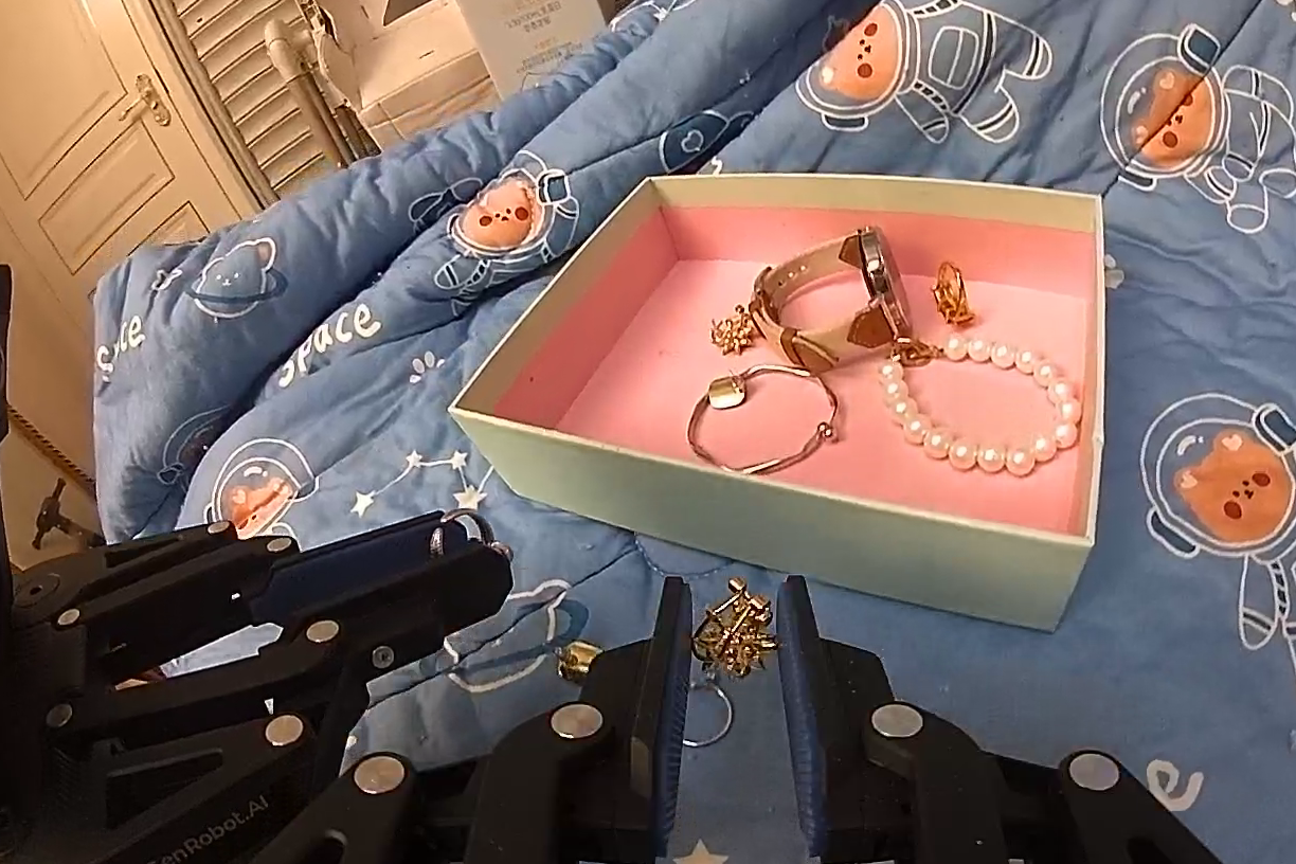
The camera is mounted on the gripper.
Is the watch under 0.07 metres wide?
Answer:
yep
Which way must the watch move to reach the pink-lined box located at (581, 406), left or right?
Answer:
left
